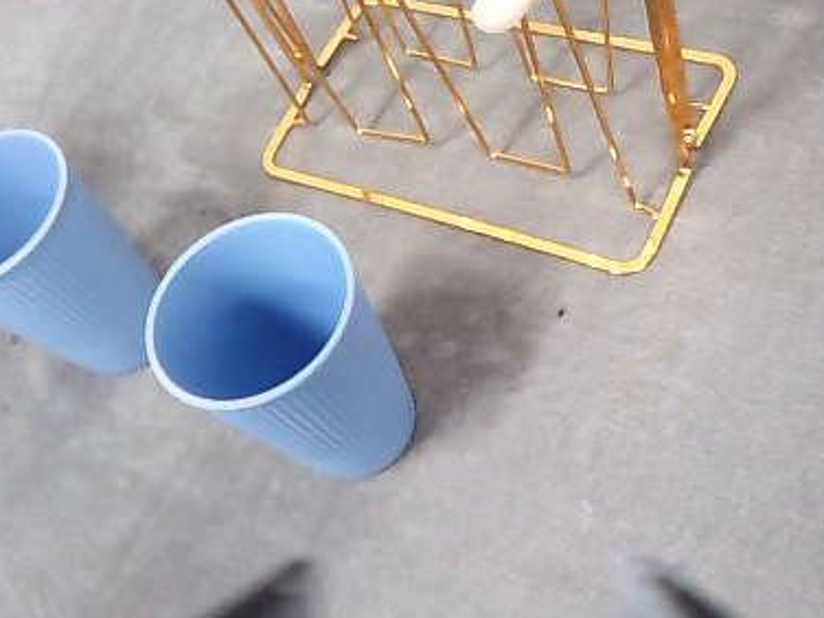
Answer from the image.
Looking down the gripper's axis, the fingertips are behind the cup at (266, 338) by 284 mm.
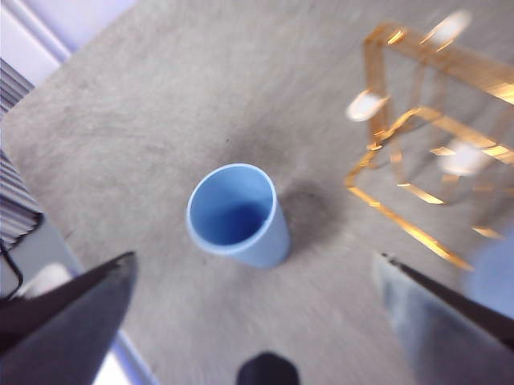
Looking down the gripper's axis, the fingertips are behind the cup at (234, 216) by 228 mm.
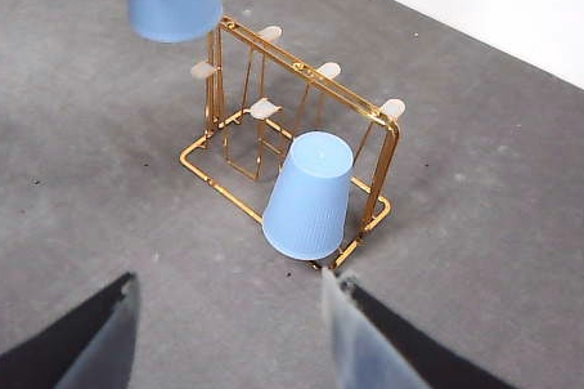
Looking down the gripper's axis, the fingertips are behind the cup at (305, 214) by 354 mm.
